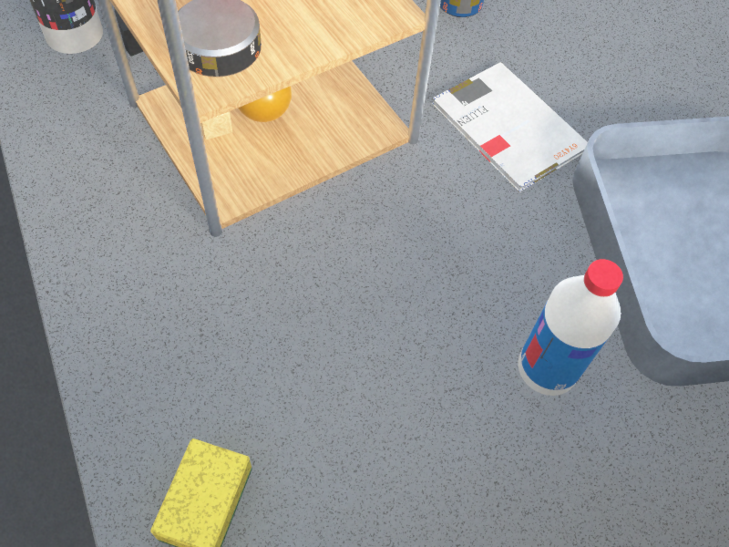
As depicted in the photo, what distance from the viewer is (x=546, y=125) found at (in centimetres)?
99.0

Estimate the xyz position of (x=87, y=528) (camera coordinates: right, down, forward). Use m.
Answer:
(-0.551, 0.507, 1.541)

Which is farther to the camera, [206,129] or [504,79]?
[504,79]

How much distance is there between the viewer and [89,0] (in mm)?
995

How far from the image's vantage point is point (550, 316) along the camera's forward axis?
712 mm

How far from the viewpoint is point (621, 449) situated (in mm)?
786

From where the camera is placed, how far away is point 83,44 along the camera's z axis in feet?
3.36

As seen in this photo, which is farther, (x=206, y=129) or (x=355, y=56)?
(x=206, y=129)

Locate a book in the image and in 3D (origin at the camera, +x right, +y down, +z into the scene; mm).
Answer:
(510,126), at (187, -188, 987)

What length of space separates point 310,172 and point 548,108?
0.33 meters

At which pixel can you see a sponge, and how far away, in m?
(202,497), 0.708 m

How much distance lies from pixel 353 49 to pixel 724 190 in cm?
50.5

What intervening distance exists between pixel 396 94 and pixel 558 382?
17.59 inches

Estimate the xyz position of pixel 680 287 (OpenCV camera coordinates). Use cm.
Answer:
(36.1, 1.6, 88.4)

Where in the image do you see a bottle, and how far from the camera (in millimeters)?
(571,329), 695 millimeters

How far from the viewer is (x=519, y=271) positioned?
889 mm

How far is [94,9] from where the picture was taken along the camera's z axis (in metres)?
1.01

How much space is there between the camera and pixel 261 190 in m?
0.92

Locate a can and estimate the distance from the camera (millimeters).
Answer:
(220, 36), 740 millimeters

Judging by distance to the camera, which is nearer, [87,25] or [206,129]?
[206,129]

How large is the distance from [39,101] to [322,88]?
0.36 m
